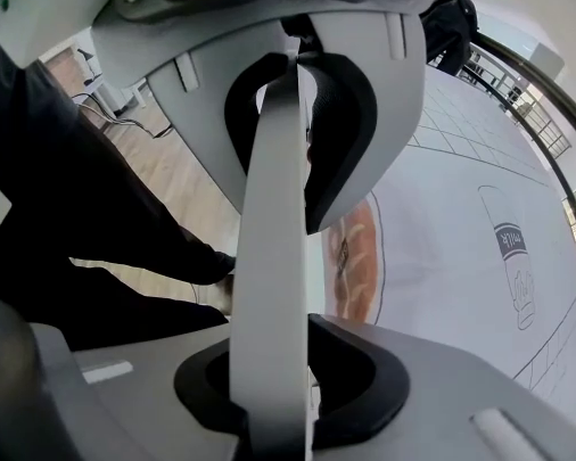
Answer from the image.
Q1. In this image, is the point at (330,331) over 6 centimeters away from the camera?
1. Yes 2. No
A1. 1

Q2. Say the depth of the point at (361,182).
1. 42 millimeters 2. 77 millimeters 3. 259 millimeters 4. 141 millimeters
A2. 2

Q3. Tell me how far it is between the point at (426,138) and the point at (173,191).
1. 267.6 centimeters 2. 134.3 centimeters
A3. 2

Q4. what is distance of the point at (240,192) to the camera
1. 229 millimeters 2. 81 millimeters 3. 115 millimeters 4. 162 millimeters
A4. 2

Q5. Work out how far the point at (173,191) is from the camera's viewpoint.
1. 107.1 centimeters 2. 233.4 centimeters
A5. 1

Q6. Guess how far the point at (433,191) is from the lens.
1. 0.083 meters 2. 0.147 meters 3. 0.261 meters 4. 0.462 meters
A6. 2

